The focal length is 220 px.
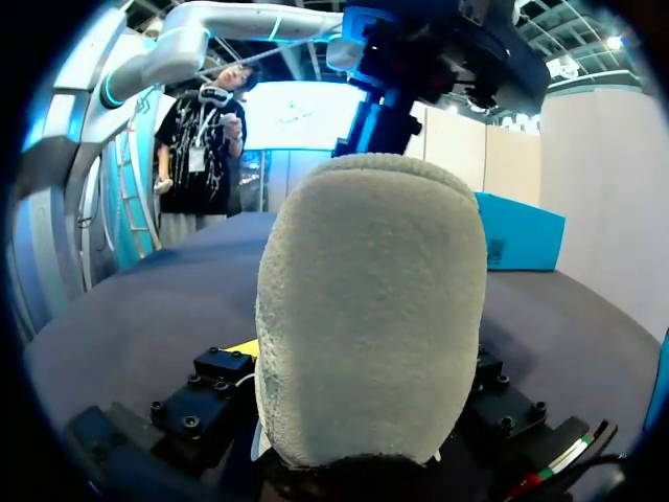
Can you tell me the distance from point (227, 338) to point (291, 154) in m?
2.104

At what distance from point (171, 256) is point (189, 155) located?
0.811 metres

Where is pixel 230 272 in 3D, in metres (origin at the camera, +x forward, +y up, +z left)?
(0.279, -0.022, 0.168)

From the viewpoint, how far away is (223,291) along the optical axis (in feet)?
0.750

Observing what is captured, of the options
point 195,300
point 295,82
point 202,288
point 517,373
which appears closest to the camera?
point 517,373

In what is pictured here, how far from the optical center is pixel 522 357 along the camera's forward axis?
14.0 cm

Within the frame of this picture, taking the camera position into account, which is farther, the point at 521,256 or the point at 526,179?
the point at 526,179

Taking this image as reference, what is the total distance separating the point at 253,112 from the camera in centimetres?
143.9

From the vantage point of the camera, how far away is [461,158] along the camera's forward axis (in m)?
1.987

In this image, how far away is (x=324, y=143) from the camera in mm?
1609

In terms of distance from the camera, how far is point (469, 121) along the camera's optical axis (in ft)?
6.050

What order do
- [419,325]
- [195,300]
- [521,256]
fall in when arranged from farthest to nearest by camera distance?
[521,256], [195,300], [419,325]

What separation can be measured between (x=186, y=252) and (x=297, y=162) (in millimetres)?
1849

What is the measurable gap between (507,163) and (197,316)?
2.537 m

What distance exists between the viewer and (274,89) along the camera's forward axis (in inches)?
54.50

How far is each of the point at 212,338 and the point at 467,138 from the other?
2.647m

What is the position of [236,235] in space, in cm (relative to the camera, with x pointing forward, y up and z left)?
(47.7, 5.1, 26.9)

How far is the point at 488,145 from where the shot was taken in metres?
1.902

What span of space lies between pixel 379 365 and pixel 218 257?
0.370 meters

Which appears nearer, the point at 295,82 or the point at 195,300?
the point at 195,300

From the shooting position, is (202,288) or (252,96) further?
(252,96)

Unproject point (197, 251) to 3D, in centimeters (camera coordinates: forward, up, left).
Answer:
(35.1, 1.1, 29.2)

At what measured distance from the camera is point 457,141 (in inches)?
75.75
